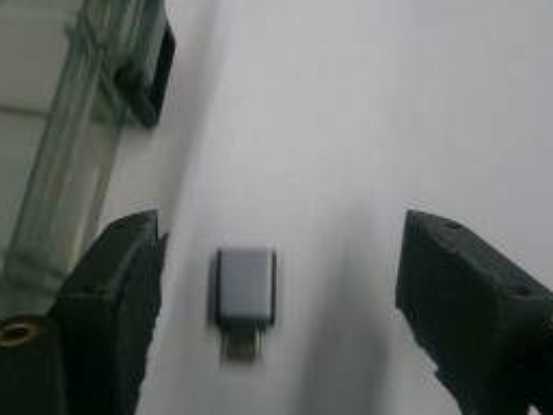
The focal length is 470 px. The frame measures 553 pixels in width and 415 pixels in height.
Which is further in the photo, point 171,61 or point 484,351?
point 171,61

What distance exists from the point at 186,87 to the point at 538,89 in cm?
10.2

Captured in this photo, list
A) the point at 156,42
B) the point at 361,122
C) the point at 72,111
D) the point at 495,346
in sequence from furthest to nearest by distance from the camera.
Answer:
the point at 361,122 > the point at 156,42 > the point at 72,111 > the point at 495,346

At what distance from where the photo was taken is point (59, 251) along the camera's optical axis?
85 mm

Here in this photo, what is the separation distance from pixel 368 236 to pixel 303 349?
34 millimetres

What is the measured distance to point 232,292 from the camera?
111 millimetres

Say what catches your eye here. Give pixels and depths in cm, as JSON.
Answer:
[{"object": "USB adapter", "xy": [247, 288], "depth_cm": 11.2}, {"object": "black latch", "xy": [147, 63], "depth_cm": 10.6}]

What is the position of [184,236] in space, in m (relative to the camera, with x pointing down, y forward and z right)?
(0.008, 0.123, -0.024)

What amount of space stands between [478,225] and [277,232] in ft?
0.17

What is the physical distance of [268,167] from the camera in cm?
13.0

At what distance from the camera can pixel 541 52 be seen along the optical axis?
0.15 meters

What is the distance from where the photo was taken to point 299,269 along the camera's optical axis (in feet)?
0.40

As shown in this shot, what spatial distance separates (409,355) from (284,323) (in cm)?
3.2

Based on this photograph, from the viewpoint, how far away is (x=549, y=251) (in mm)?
128

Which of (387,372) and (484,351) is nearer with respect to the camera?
(484,351)

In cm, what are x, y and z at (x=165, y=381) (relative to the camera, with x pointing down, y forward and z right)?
(4.2, 11.2, -2.7)

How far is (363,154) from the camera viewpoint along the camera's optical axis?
0.13m

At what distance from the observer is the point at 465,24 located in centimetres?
14.7
